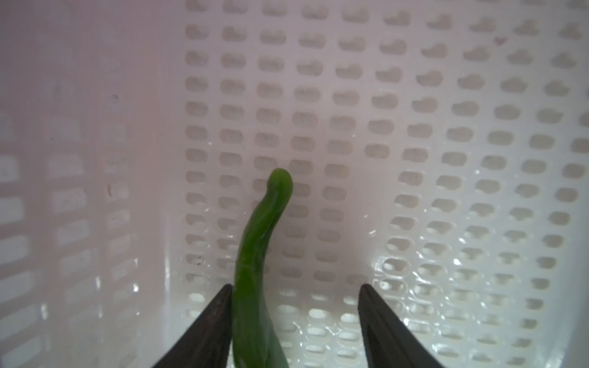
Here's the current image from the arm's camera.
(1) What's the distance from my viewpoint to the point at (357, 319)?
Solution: Its depth is about 4.2in.
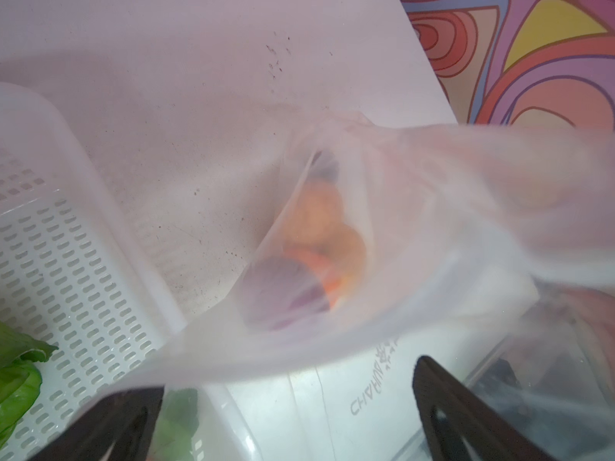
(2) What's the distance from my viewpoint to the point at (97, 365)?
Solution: Its depth is about 9.4in.
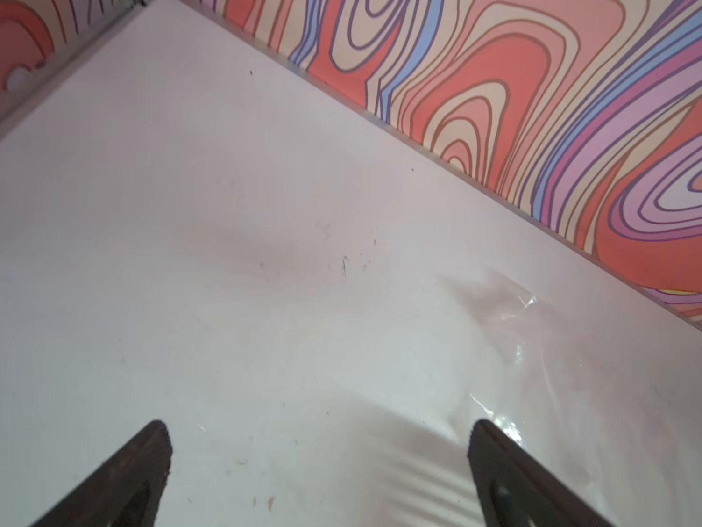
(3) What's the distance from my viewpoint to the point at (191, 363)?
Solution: Its depth is about 9.3in.
